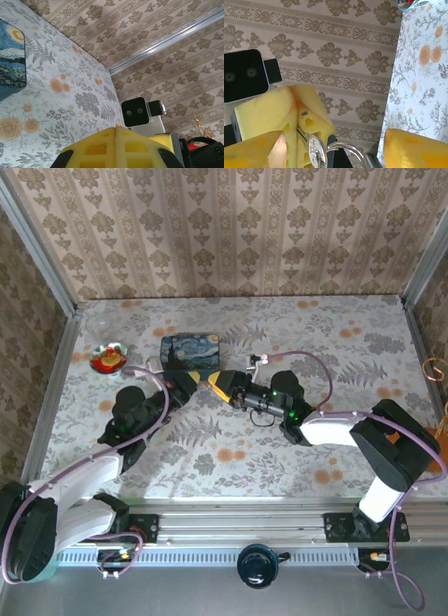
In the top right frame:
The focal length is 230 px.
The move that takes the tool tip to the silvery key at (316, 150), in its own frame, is 0.4 in to the left, 1.1 in down and 0.8 in forward.
